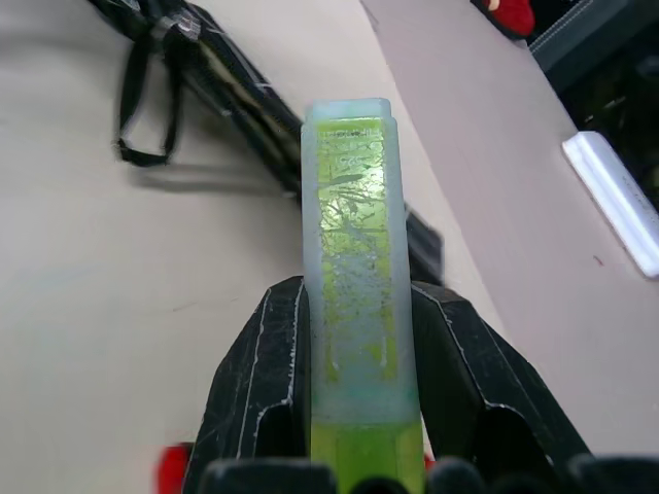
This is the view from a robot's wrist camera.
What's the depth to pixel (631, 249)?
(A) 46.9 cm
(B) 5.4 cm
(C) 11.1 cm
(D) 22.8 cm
(A)
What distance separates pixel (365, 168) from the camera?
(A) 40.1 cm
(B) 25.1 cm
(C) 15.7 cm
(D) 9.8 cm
(D)
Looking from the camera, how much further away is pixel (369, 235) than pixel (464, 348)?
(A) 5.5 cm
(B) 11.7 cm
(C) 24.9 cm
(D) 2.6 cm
(D)
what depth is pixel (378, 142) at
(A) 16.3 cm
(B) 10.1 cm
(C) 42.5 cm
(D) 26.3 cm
(B)
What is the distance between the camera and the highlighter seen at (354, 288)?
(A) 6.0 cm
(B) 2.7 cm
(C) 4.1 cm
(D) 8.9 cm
(D)
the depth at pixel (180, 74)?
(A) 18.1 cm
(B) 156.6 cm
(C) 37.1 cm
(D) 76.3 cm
(A)
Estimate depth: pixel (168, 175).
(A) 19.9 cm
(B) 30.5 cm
(A)
